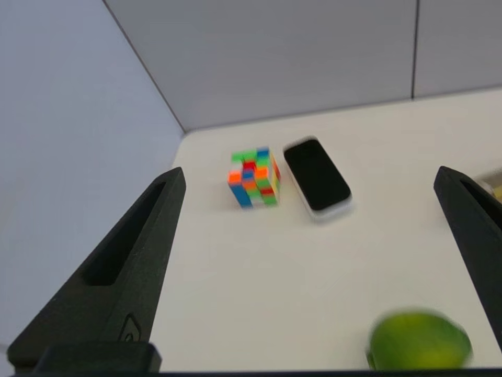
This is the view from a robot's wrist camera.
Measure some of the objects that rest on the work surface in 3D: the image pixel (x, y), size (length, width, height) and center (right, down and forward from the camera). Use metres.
1. colorful puzzle cube: [254, 179]; [0.064, 0.058, 0.060]; [0.012, -0.010, 0.479] m

